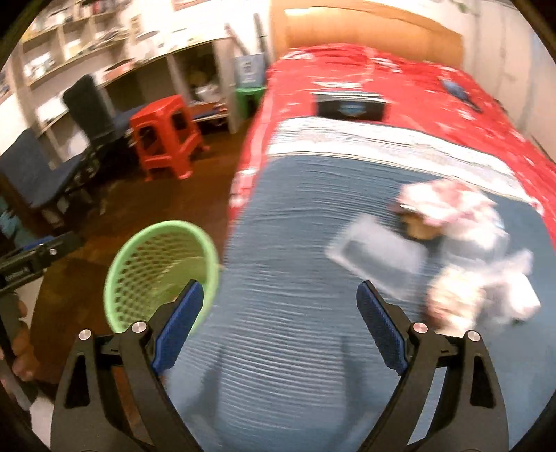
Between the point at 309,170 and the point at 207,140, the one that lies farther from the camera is the point at 207,140.
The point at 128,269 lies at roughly 391 millimeters from the camera.
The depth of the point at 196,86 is 1326 millimeters.
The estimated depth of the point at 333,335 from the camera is 152 millimeters.
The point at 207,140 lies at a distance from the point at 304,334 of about 1588 millimeters.
